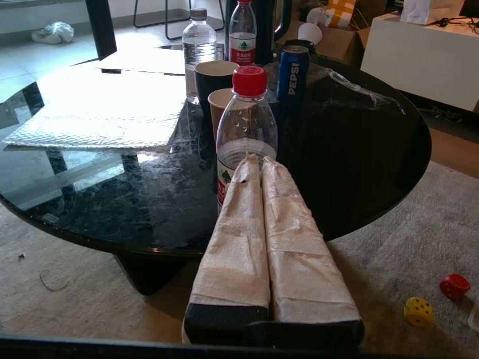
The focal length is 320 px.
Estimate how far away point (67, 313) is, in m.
0.821
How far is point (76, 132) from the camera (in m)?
0.632
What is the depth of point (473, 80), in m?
1.477
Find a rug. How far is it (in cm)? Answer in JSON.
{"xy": [3, 279], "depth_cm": 90.3}
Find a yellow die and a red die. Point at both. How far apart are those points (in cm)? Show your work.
Yellow die: at (418, 309), depth ~ 78.5 cm
Red die: at (453, 284), depth ~ 84.1 cm
Difference in the image plane ~ 13.3 cm
Depth difference = 84.1 - 78.5 = 5.6 cm
Total distance = sqrt(difference in the image plane**2 + depth difference**2) = sqrt(13.3**2 + 5.6**2) = 14.4 cm
